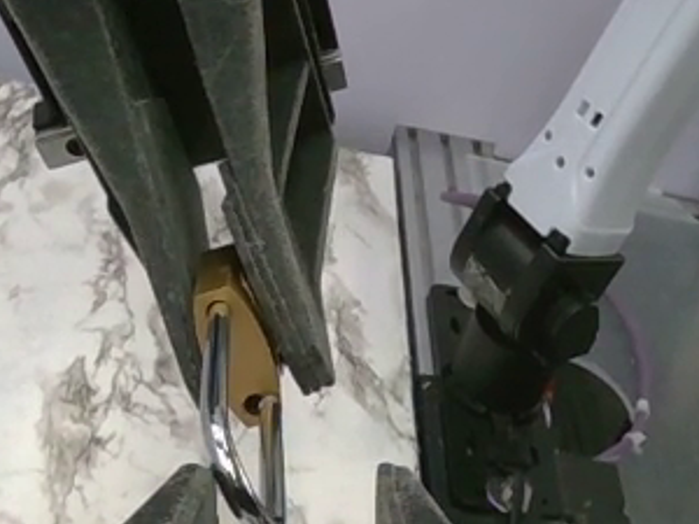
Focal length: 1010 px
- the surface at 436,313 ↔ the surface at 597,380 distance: 0.120 m
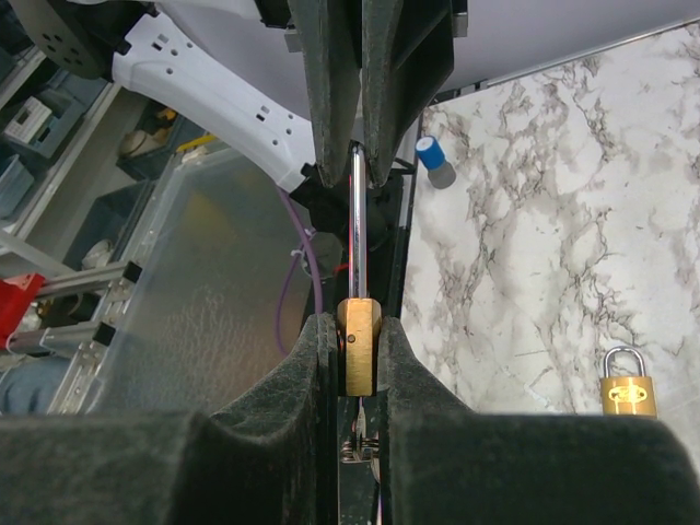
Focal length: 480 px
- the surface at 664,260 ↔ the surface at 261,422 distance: 0.438 m
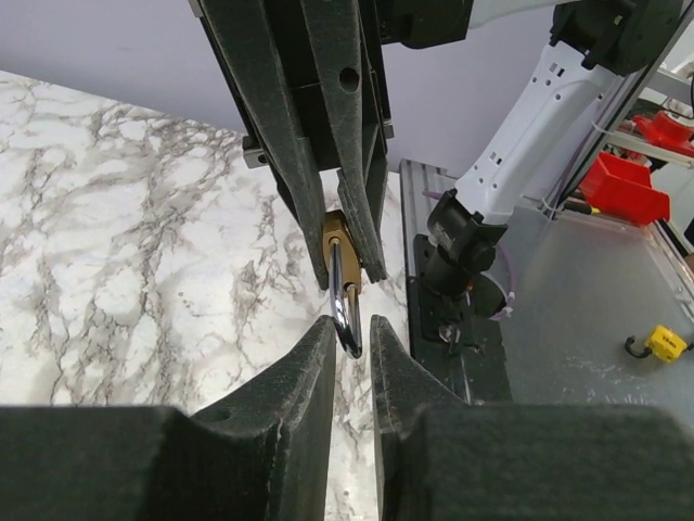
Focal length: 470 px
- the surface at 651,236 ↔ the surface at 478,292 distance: 0.523 m
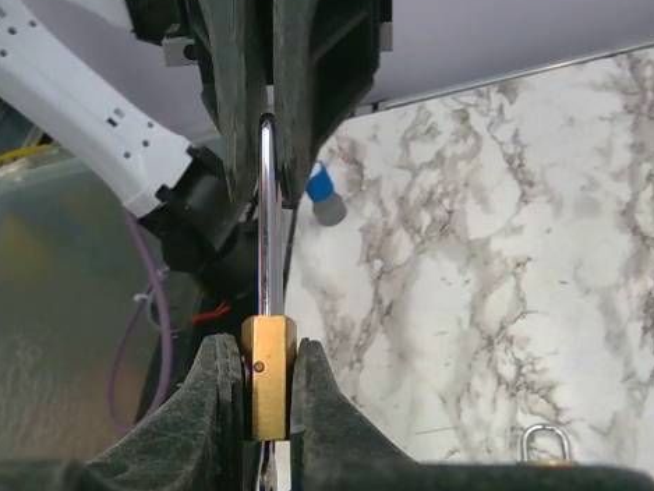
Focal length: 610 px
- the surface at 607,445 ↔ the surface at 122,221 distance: 0.579 m
